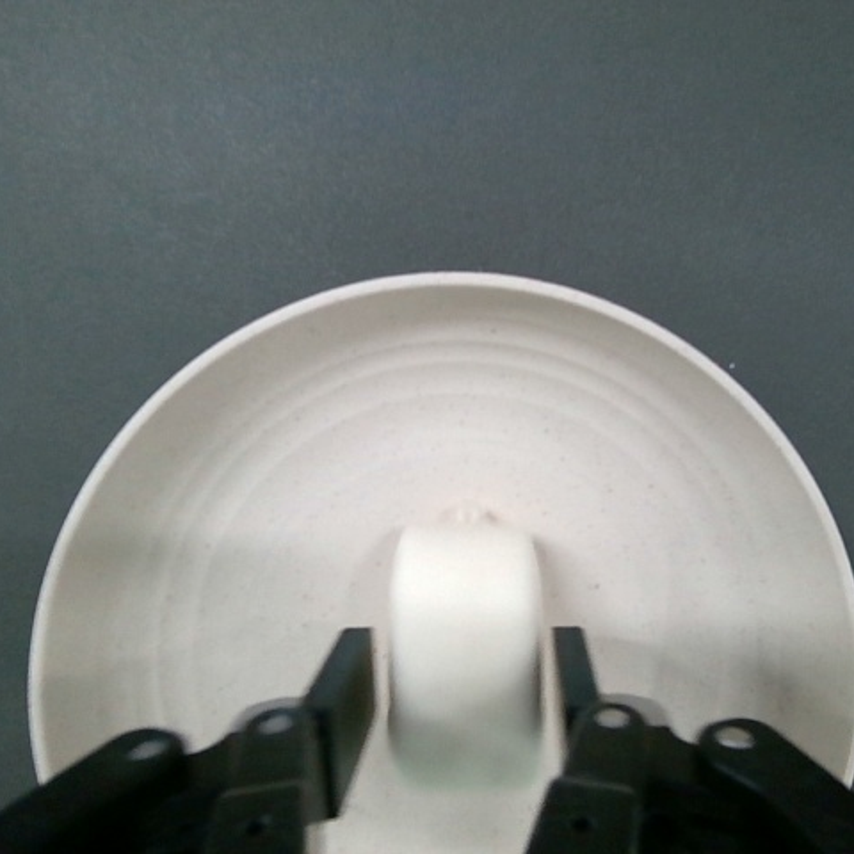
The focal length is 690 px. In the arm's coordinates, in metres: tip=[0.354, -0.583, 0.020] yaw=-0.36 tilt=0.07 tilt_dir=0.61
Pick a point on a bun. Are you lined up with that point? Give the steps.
Bun: pixel (467, 623)
Where the gripper would land: (464, 695)
Gap right in the picture ≈ 0.001 m
Gap up in the picture ≈ 0.020 m
Picture right, in the arm's axes = (cos(yaw), sin(yaw)) = (cos(-0.36), sin(-0.36)) = (0.936, -0.352)
Picture up, in the arm's axes = (-sin(yaw), cos(yaw)) = (0.352, 0.936)
Move = gap right × picture right + gap up × picture up = 0.001 × (0.936, -0.352) + 0.020 × (0.352, 0.936) = (0.008, 0.018) m
New position = tip + move = (0.354, -0.583) + (0.008, 0.018) = (0.362, -0.565) m
Distance to move = √(0.008² + 0.018²) = 0.01970 m
Lined up (within 0.02 m)? 0.01970 < 0.02, so yes
